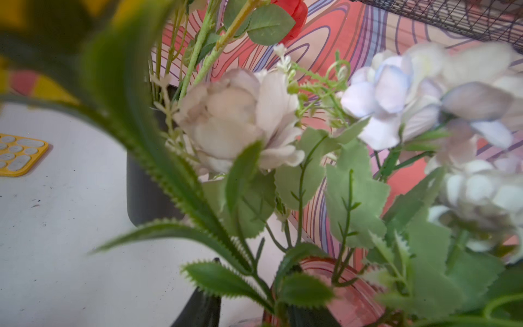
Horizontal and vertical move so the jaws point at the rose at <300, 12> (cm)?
right 6.2 centimeters, then up 14.7 centimeters
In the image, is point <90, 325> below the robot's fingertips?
yes
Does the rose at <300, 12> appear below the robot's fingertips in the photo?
no
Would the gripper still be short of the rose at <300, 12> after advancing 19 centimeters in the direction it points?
yes
